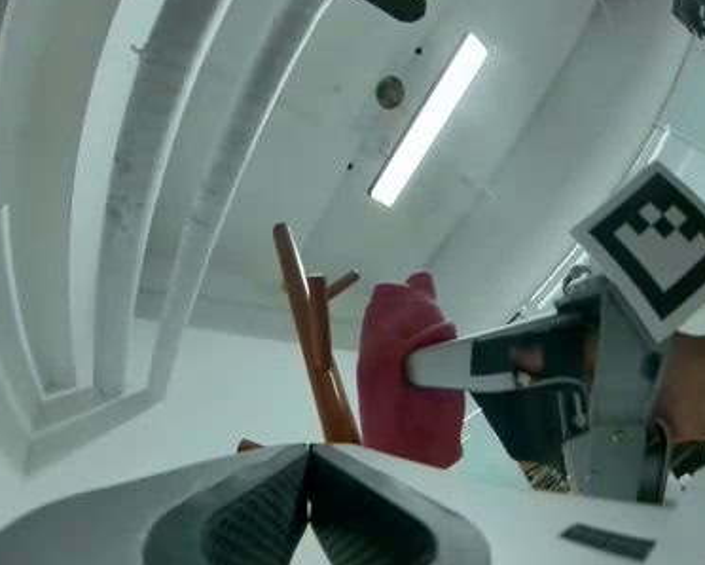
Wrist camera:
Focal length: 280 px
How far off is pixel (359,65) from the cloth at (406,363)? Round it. 217 centimeters
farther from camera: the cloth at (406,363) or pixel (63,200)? Pixel (63,200)
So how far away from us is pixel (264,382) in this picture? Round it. 149 centimeters
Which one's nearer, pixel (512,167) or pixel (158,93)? Pixel (158,93)
